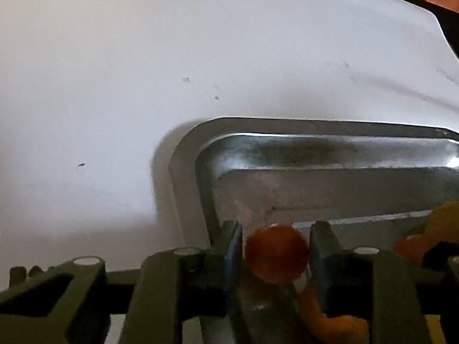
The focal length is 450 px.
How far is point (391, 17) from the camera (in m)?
0.426
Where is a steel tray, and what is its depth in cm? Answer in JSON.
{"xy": [331, 155], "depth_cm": 23.0}
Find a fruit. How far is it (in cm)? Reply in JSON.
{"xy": [276, 246], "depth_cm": 15.6}
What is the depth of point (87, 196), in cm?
16.9
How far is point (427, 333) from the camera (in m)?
0.067
